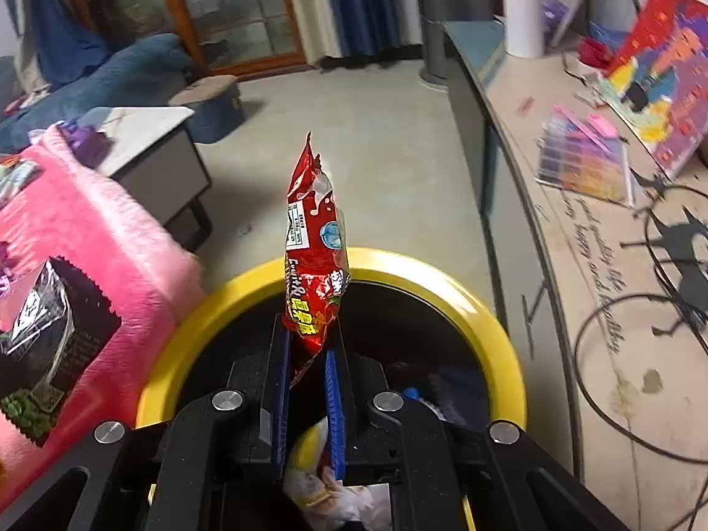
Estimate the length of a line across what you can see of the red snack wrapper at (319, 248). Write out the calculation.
Real size ≈ 2.1 cm
Opposite edges: (286, 248), (345, 249)
Apparent size = √((345 − 286)² + (249 − 248)²) = 59 px
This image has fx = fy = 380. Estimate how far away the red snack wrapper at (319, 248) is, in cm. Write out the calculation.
Distance from the camera = focal length × real size / apparent size = 380 × 2.1 / 59 = 13.5 cm
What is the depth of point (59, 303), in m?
0.12
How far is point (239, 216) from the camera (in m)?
1.27
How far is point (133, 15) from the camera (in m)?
2.23
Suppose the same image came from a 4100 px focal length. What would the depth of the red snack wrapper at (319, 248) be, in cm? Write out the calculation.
Distance from the camera = focal length × real size / apparent size = 4100 × 2.1 / 59 = 145.9 cm
